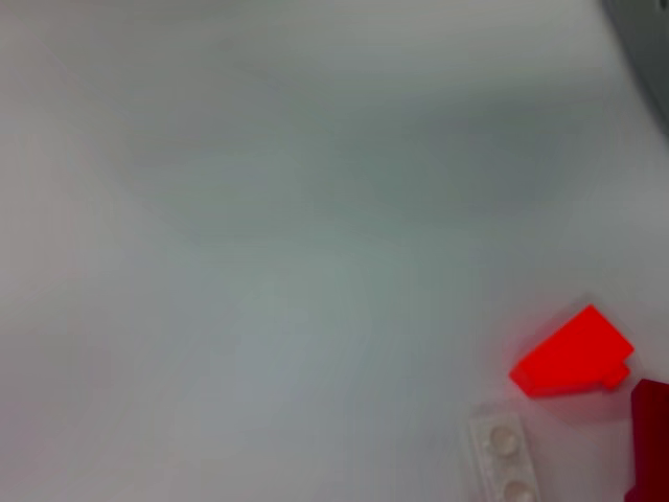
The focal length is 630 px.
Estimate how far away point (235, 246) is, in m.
0.24
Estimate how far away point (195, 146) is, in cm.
25.9
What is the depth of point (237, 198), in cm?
24.9
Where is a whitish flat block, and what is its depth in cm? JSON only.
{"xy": [504, 460], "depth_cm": 19.9}
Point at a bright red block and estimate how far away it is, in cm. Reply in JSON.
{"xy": [573, 352], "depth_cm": 20.7}
